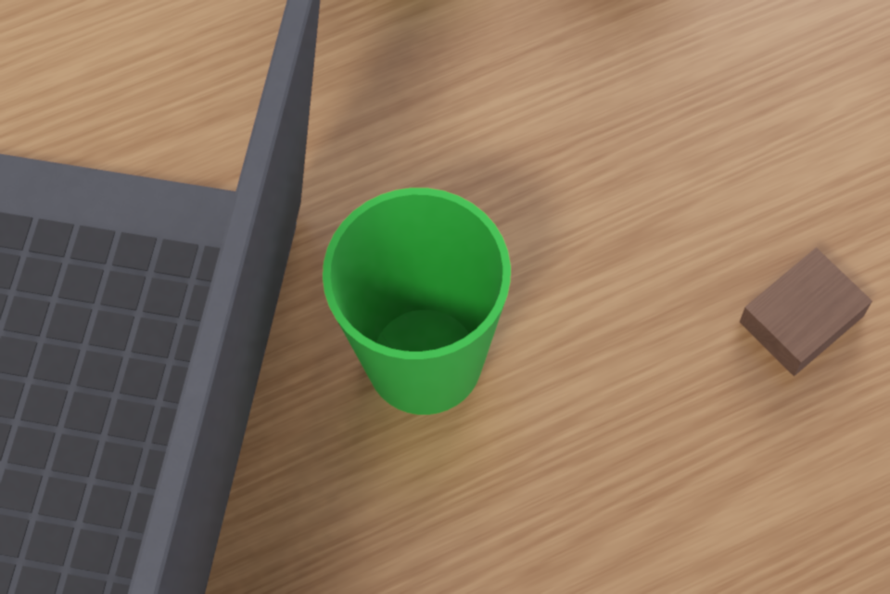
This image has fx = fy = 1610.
* **the cup at <418, 294> breadth:** 7.0 centimeters
* **the block at <805, 311> aperture needed:** 4.6 centimeters
* **direct distance the cup at <418, 294>–the block at <805, 311>:** 16.5 centimeters
